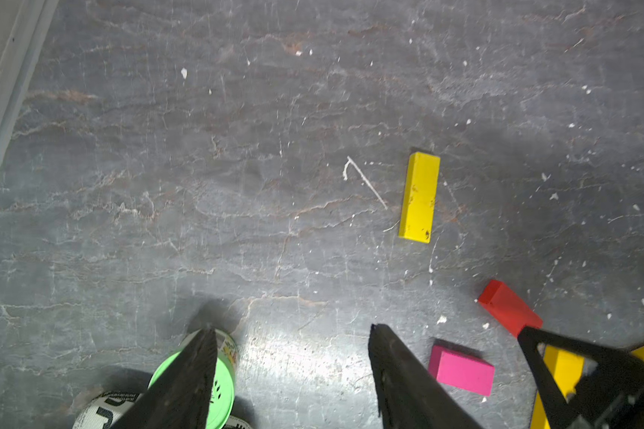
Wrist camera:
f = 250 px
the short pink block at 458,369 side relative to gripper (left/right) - Right
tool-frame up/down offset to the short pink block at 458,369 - 17 centimetres down
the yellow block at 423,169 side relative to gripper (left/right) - Right
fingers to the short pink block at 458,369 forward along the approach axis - 9 centimetres
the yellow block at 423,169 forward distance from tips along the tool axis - 20 centimetres
